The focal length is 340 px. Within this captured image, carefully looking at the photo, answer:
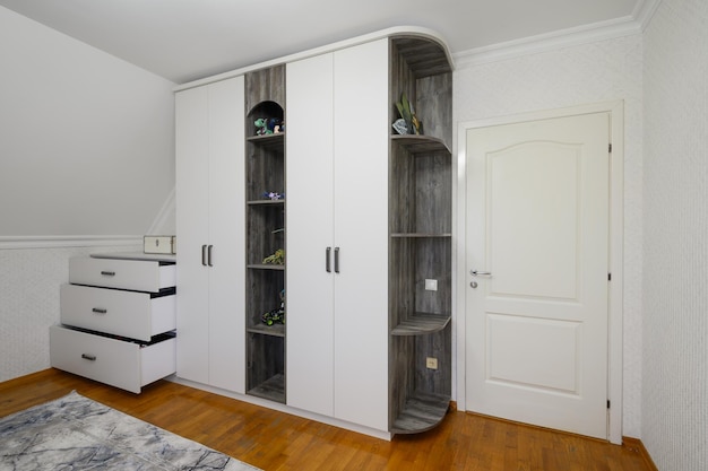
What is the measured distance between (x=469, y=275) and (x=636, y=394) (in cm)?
116

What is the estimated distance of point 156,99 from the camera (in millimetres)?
2861

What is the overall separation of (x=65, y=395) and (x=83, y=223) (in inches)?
57.6

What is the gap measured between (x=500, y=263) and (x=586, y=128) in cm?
99

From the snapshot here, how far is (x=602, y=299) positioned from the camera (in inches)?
83.3

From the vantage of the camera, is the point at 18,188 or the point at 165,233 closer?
the point at 18,188

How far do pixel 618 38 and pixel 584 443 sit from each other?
8.06 ft

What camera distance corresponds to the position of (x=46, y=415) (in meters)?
2.28

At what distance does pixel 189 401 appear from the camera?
8.41 ft

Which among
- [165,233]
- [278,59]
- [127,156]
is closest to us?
[278,59]

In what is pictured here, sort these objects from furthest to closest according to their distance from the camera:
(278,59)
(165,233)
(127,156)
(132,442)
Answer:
(165,233), (127,156), (278,59), (132,442)

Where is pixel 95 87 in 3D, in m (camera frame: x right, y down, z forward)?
(-1.85, -1.06, 2.47)

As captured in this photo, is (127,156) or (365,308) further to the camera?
(127,156)

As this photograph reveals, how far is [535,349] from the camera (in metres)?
2.27

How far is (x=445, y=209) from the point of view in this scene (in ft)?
8.22

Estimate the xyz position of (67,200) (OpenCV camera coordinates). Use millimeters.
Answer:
(-2386, -292, 2867)

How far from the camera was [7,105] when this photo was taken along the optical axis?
2.17m

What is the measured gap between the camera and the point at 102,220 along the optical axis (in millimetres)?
3252

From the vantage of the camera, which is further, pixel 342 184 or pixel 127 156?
pixel 127 156

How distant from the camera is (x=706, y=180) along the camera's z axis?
1.40m

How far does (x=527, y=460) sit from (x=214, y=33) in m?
3.17

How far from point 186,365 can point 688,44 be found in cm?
363

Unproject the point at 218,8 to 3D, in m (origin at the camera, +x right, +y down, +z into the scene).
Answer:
(-0.76, -1.29, 1.95)
